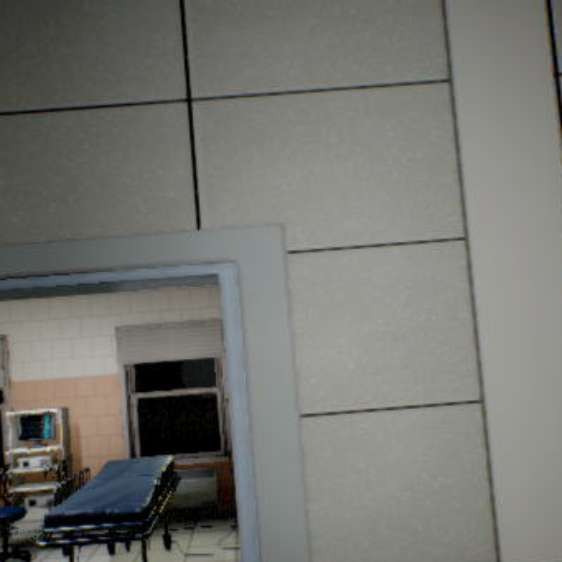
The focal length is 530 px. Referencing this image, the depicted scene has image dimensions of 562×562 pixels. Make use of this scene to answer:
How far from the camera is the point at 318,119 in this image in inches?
66.4

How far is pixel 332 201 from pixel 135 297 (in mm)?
5246

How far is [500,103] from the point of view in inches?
67.2

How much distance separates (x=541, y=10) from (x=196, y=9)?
3.41 ft

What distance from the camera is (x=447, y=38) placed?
5.71ft

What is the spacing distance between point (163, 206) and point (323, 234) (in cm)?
49

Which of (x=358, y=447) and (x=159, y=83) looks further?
(x=159, y=83)

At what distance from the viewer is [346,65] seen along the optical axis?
5.66 feet

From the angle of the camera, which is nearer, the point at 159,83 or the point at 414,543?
the point at 414,543

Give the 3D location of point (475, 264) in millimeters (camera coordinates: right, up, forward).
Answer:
(564, 37, 1614)

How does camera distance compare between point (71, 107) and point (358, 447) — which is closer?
point (358, 447)

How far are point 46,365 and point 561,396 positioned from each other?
6016 millimetres

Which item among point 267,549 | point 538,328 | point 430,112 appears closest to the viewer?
point 267,549

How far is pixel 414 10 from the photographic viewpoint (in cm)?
177

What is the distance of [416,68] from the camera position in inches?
68.5

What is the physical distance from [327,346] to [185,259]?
49cm

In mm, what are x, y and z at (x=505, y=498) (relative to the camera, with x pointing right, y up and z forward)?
(641, -630, 1502)

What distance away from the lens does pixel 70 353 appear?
630 cm

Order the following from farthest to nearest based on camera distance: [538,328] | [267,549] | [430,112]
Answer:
1. [430,112]
2. [538,328]
3. [267,549]

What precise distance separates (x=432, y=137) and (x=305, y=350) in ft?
2.47

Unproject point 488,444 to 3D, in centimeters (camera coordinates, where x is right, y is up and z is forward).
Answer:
(60, -48, 153)

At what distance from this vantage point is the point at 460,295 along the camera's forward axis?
1.63m

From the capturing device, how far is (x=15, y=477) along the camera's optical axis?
5.51 m
